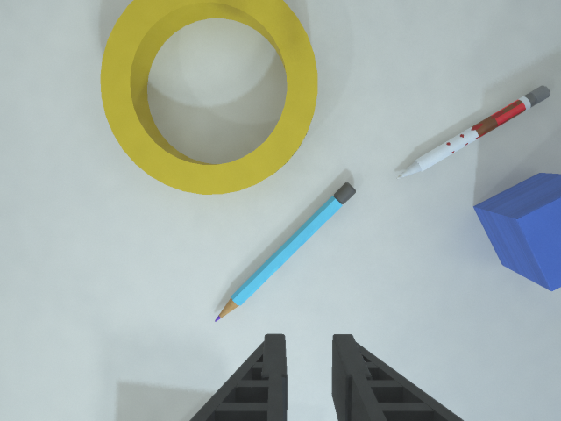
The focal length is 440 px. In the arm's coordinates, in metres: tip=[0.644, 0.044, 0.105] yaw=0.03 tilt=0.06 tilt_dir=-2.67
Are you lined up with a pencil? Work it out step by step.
Pencil: at (288, 248)
Spot straight below the gripper: (304, 271)
Gap right in the picture ≈ -0.009 m
Gap up in the picture ≈ 0.014 m
Picture right, in the arm's axes = (cos(yaw), sin(yaw)) = (cos(0.03), sin(0.03)) = (1.000, 0.030)
Picture up, in the arm's axes = (-sin(yaw), cos(yaw)) = (-0.030, 1.000)
Move = gap right × picture right + gap up × picture up = -0.009 × (1.000, 0.030) + 0.014 × (-0.030, 1.000) = (-0.009, 0.014) m
Target = tip + move = (0.644, 0.044) + (-0.009, 0.014) = (0.635, 0.058) m
Length of the move = √((-0.009)² + 0.014²) = 0.017 m
Lined up (within 0.02 m)? 0.017 < 0.02, so yes
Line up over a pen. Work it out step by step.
Pen: at (478, 131)
Spot straight below the gripper: (304, 271)
Gap right in the picture ≈ 0.087 m
Gap up in the picture ≈ 0.077 m
Picture right, in the arm's axes = (cos(yaw), sin(yaw)) = (cos(0.03), sin(0.03)) = (1.000, 0.030)
Picture up, in the arm's axes = (-sin(yaw), cos(yaw)) = (-0.030, 1.000)
Move = gap right × picture right + gap up × picture up = 0.087 × (1.000, 0.030) + 0.077 × (-0.030, 1.000) = (0.085, 0.080) m
Target = tip + move = (0.644, 0.044) + (0.085, 0.080) = (0.729, 0.124) m
Length of the move = √(0.085² + 0.080²) = 0.117 m
Lined up already (within 0.02 m)? 0.117 ≥ 0.02, so no
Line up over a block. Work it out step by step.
Block: at (527, 228)
Spot straight below the gripper: (304, 271)
Gap right in the picture ≈ 0.094 m
Gap up in the picture ≈ 0.033 m
Picture right, in the arm's axes = (cos(yaw), sin(yaw)) = (cos(0.03), sin(0.03)) = (1.000, 0.030)
Picture up, in the arm's axes = (-sin(yaw), cos(yaw)) = (-0.030, 1.000)
Move = gap right × picture right + gap up × picture up = 0.094 × (1.000, 0.030) + 0.033 × (-0.030, 1.000) = (0.093, 0.036) m
Target = tip + move = (0.644, 0.044) + (0.093, 0.036) = (0.737, 0.080) m
Length of the move = √(0.093² + 0.036²) = 0.100 m
Lined up already (within 0.02 m)? 0.100 ≥ 0.02, so no
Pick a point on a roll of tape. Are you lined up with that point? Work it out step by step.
Roll of tape: at (131, 82)
Spot straight below the gripper: (304, 271)
Gap right in the picture ≈ -0.086 m
Gap up in the picture ≈ 0.099 m
Picture right, in the arm's axes = (cos(yaw), sin(yaw)) = (cos(0.03), sin(0.03)) = (1.000, 0.030)
Picture up, in the arm's axes = (-sin(yaw), cos(yaw)) = (-0.030, 1.000)
Move = gap right × picture right + gap up × picture up = -0.086 × (1.000, 0.030) + 0.099 × (-0.030, 1.000) = (-0.089, 0.096) m
Target = tip + move = (0.644, 0.044) + (-0.089, 0.096) = (0.555, 0.140) m
Length of the move = √((-0.089)² + 0.096²) = 0.131 m
Lined up (within 0.02 m)? 0.131 ≥ 0.02, so no
